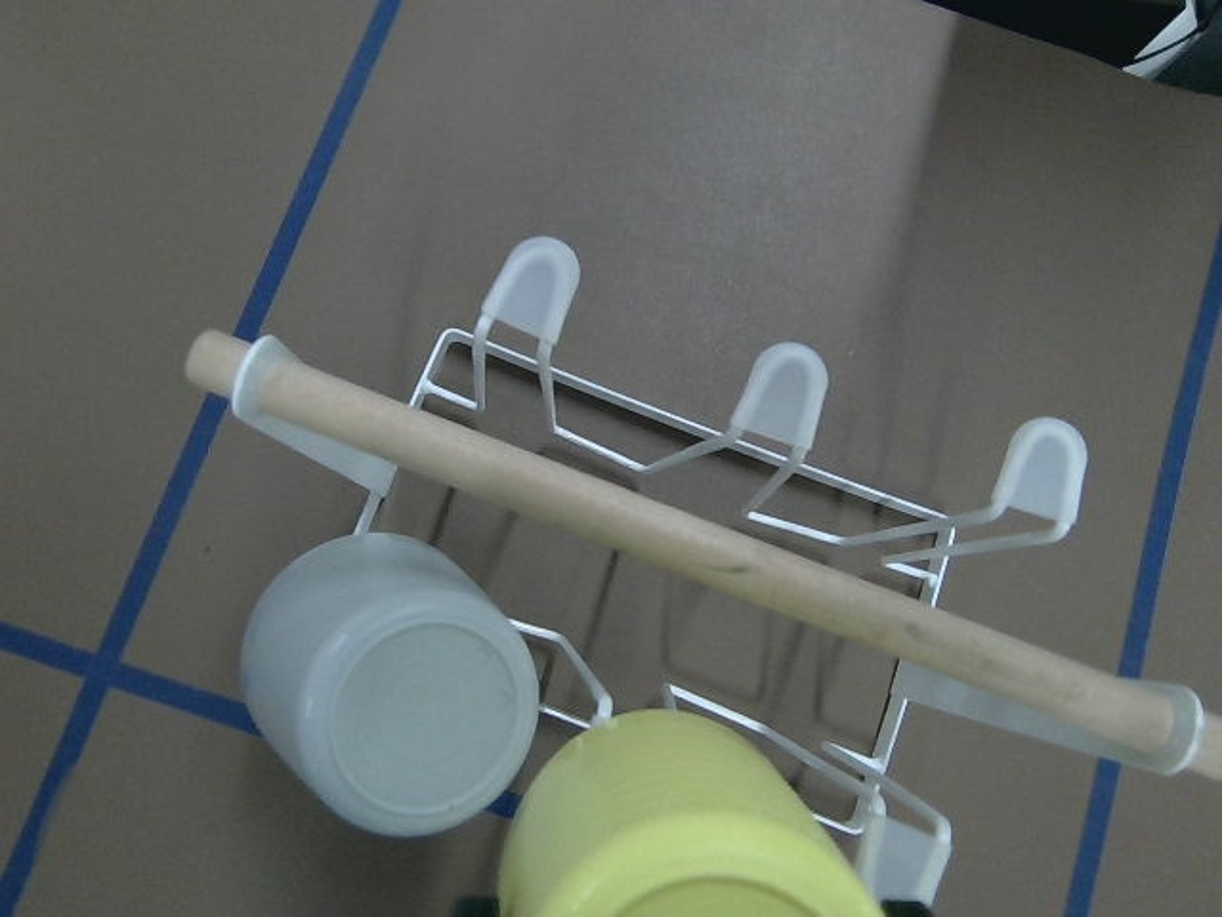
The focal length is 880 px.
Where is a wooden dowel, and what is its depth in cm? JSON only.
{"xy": [1089, 698], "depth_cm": 19.3}
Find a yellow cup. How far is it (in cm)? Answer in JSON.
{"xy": [655, 816], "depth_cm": 13.7}
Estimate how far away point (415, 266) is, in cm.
38.3
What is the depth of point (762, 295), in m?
0.390
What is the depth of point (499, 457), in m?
0.197
